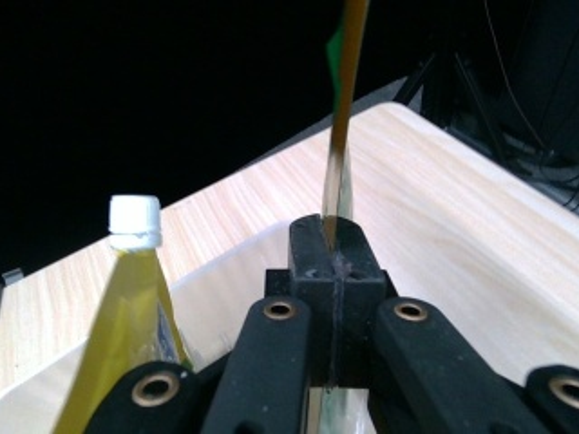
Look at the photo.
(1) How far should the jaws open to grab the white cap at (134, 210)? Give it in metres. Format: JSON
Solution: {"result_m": 0.020}
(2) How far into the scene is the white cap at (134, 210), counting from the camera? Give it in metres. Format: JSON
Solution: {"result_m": 0.159}
